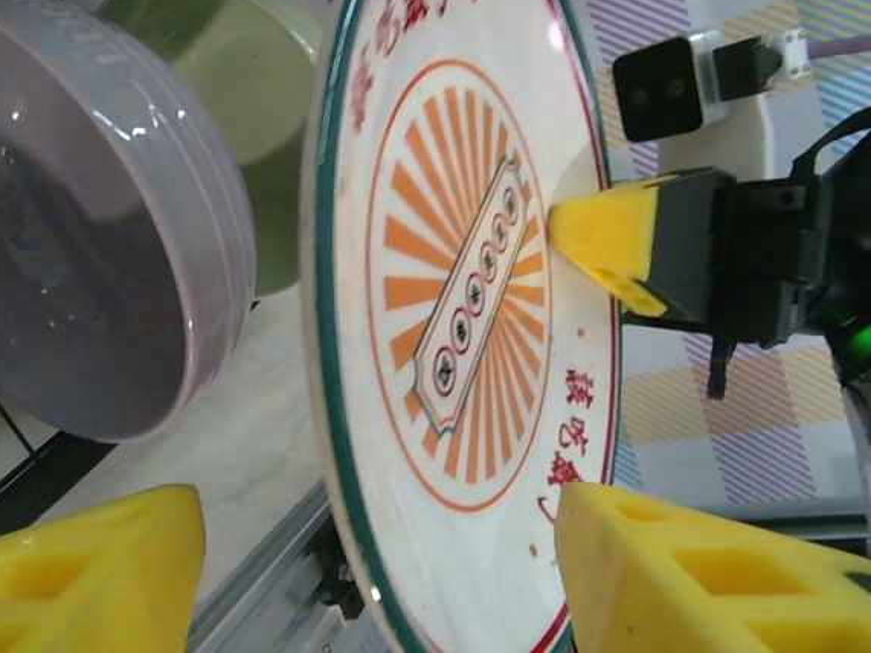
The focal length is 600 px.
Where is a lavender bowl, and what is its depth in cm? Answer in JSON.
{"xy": [49, 226], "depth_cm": 23.6}
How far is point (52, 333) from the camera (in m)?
0.235
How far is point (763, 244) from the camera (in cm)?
22.9
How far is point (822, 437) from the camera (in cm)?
65.0
